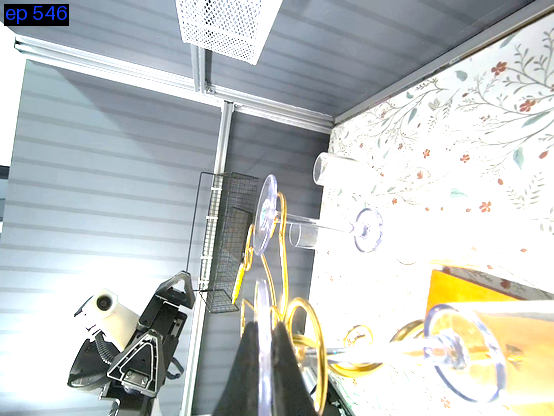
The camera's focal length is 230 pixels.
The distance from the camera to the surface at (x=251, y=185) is 79.8 centimeters.
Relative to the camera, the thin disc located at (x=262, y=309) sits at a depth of 9.8 centimeters.
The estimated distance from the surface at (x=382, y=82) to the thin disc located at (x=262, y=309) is 65.9 centimeters.
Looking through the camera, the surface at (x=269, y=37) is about 48.2 centimeters away.
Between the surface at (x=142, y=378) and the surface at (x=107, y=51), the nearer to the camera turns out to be the surface at (x=142, y=378).
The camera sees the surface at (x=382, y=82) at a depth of 59.4 centimeters.
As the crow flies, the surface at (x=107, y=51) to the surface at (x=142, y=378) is 74.0 centimeters.
